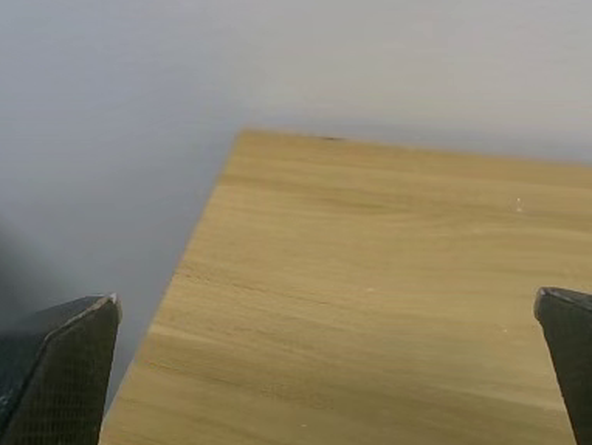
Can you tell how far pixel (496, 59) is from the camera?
22.4 cm
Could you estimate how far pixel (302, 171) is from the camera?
26.2 cm
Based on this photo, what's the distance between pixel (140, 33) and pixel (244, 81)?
4.8 cm
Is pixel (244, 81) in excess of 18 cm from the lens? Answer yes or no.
Yes
